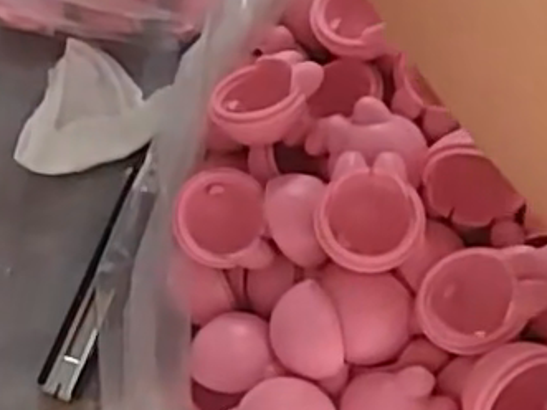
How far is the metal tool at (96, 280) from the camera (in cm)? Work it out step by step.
Opposite edges: (152, 153), (44, 394)
True span across the line of sight: about 8.8 cm
Apparent span = sqrt((152 - 44)^2 + (394 - 153)^2) = 264 px
Focal length: about 950 px
Distance = focal length * true span / apparent span = 950 * 8.8 / 264 = 31.7 cm
